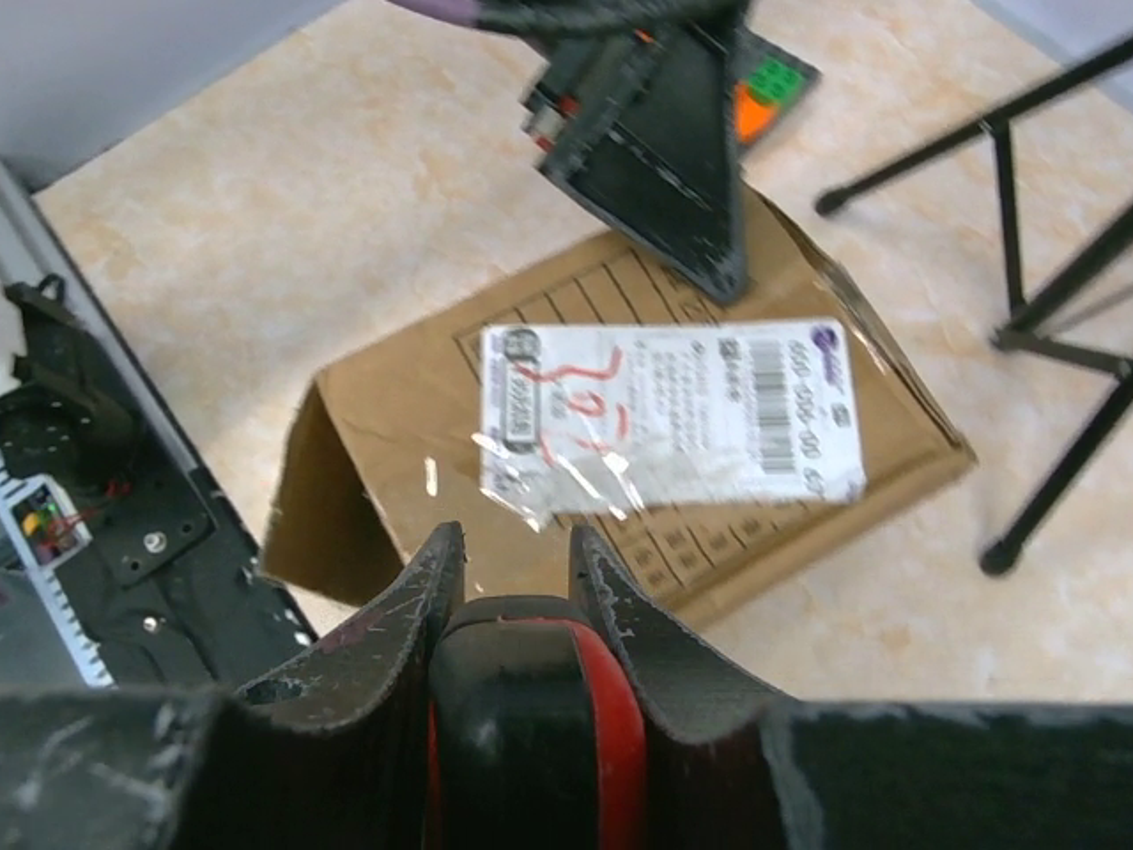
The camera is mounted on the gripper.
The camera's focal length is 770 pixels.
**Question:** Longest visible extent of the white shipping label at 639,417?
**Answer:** ~129 millimetres

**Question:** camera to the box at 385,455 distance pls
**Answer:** ~265 millimetres

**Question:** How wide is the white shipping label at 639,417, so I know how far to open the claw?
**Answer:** ~64 millimetres

